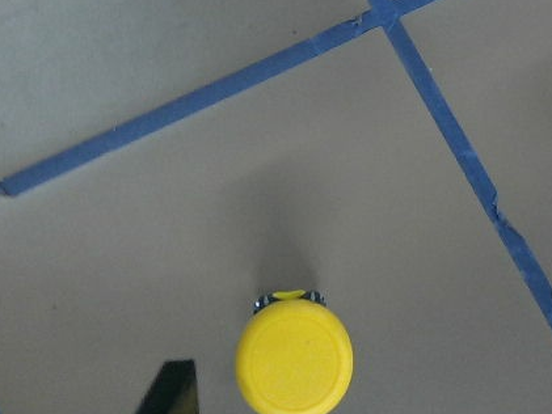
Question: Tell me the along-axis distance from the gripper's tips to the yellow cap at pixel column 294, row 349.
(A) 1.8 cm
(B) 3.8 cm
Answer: B

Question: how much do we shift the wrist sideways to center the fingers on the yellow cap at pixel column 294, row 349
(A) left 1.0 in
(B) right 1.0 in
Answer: A

